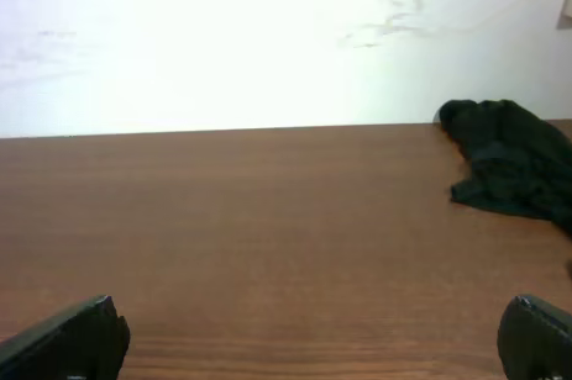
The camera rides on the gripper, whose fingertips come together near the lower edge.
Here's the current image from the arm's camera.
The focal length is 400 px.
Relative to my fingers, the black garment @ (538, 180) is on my right.
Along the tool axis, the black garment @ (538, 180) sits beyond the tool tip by 0.345m.
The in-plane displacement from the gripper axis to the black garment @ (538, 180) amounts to 0.247m to the right and 0.070m down.
